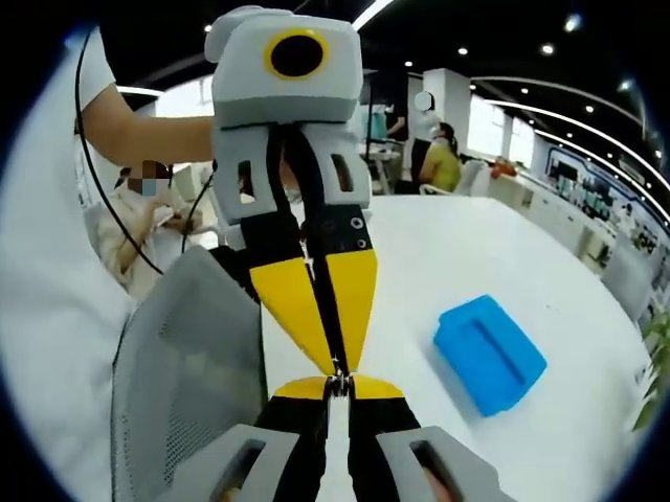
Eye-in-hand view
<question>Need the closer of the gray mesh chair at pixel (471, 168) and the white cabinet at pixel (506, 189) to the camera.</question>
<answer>The gray mesh chair.</answer>
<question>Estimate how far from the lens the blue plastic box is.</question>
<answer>25.0 centimeters.</answer>
